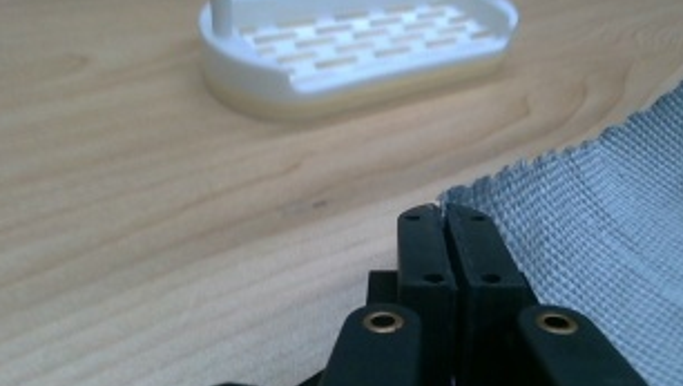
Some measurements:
the spot at pixel (512, 322) depth estimate - 74 mm
relative depth the spot at pixel (356, 10) wrt the spot at pixel (677, 351) - 111 mm
depth reading for the spot at pixel (648, 271) - 167 mm
depth to the spot at pixel (367, 326) - 68 mm
the spot at pixel (666, 338) range from camera - 150 mm
